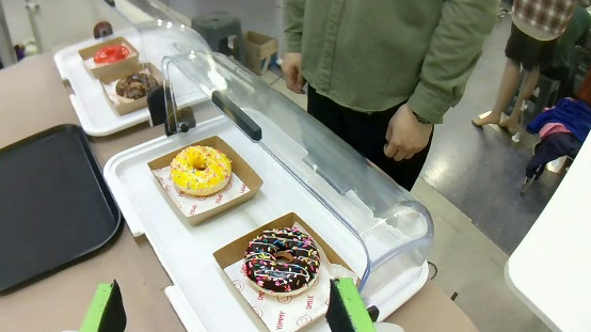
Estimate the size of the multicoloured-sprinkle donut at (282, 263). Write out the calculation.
Physical span ≈ 9.1 cm
Opposite edges: (244, 261), (319, 261)
Apparent span = 319 - 244 = 75 px
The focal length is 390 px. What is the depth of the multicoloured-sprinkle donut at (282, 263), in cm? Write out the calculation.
Depth = focal length × physical span / apparent span = 390 × 9.1 / 75 = 47.3 cm
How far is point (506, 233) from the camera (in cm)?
146.9
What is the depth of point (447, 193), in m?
1.66
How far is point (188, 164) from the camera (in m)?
0.59
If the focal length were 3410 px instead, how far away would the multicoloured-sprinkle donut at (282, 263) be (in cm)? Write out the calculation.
Depth = focal length × physical span / apparent span = 3410 × 9.1 / 75 = 413.7 cm
